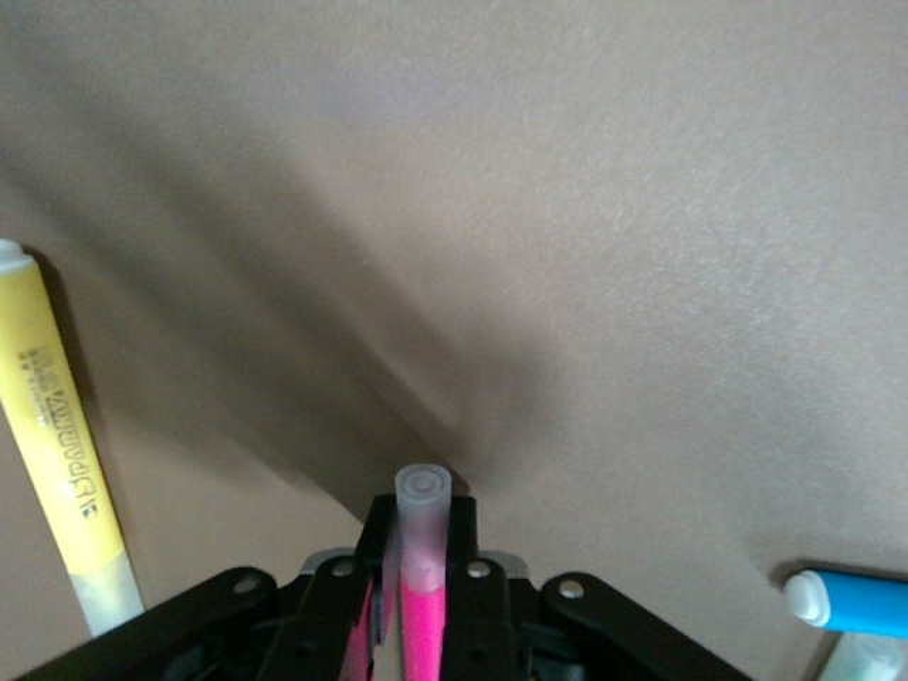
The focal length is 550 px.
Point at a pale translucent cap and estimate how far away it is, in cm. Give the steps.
Pixel: (423, 483)
Edges: (400, 528), (446, 528)
Apparent size = 446 - 400 = 46 px
True size ≈ 1.2 cm
Depth = focal length × true size / apparent size = 550 × 1.2 / 46 = 14.3 cm
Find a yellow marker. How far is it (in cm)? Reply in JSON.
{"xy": [39, 396], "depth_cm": 13.4}
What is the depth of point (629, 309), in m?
0.129
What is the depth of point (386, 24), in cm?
10.5
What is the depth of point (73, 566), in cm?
15.8
